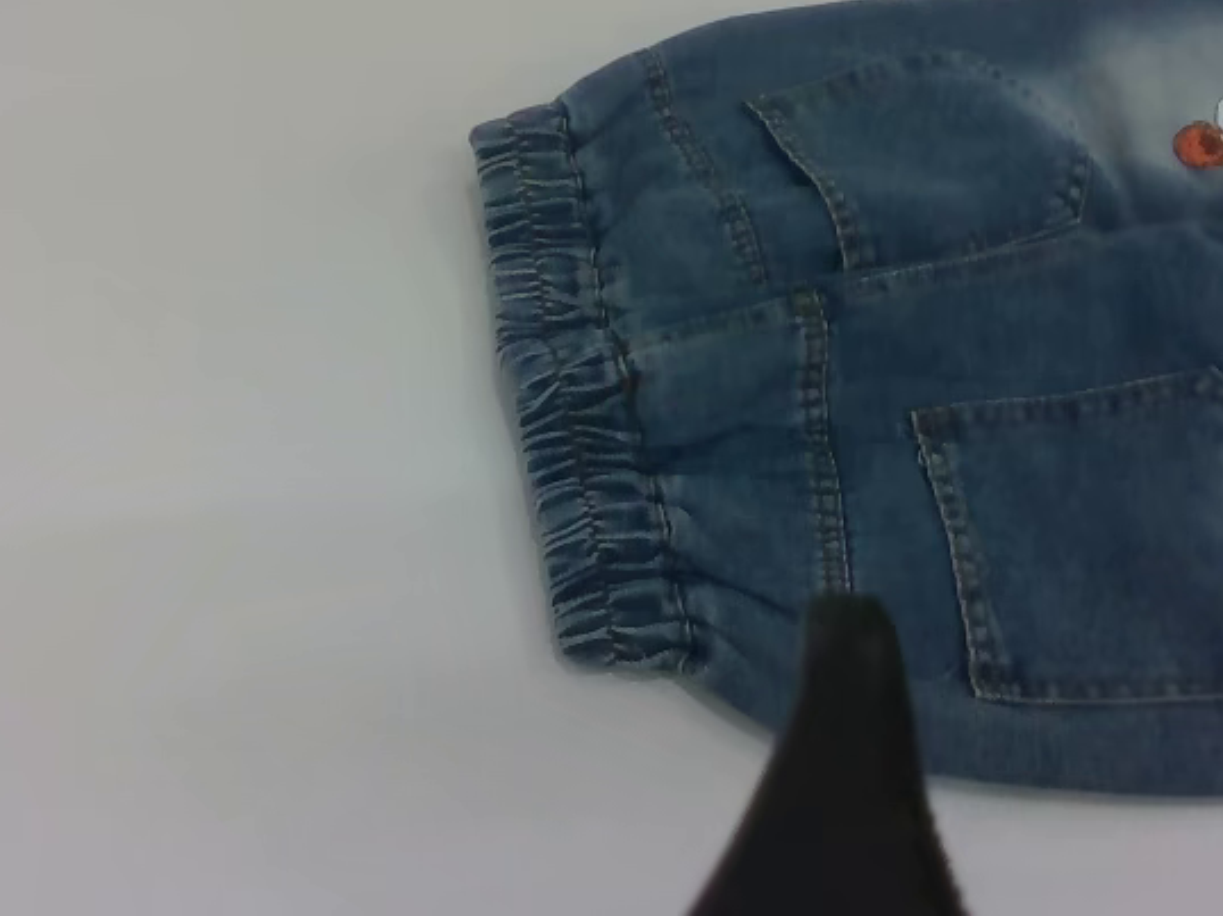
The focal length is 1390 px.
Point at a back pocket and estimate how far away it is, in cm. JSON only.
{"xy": [1149, 546], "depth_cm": 45.8}
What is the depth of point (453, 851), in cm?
42.3
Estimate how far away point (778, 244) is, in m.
0.53
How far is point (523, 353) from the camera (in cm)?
51.1
